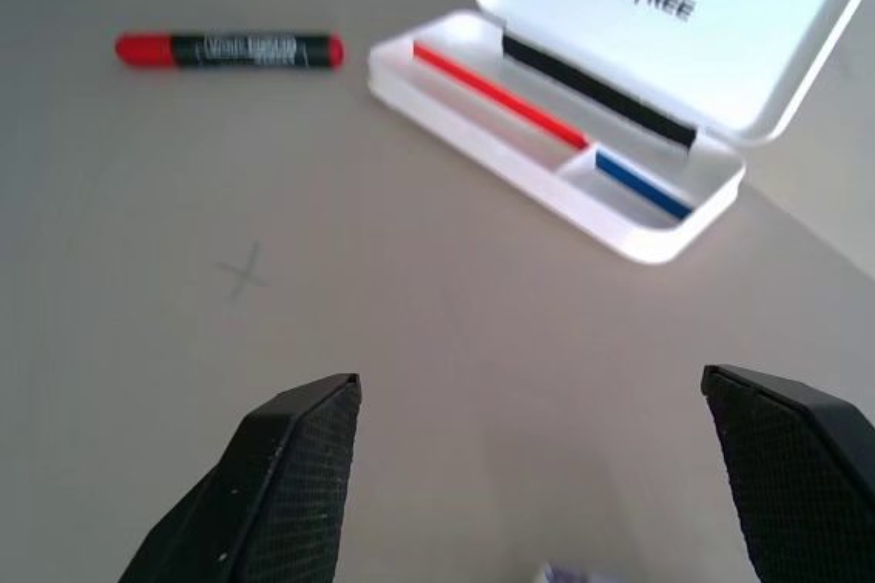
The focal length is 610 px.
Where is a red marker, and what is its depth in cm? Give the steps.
Pixel: (139, 50)
Endpoints: (116, 50), (343, 50)
Span in pixels = 343 - 116 = 227 px
Real span ~ 12.3 cm
Depth = focal length * real span / span in pixels = 610 * 12.3 / 227 = 33.1 cm
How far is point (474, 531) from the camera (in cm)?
18.9
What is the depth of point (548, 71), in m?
0.348
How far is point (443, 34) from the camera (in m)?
0.358
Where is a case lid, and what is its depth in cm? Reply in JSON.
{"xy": [721, 47], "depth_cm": 28.4}
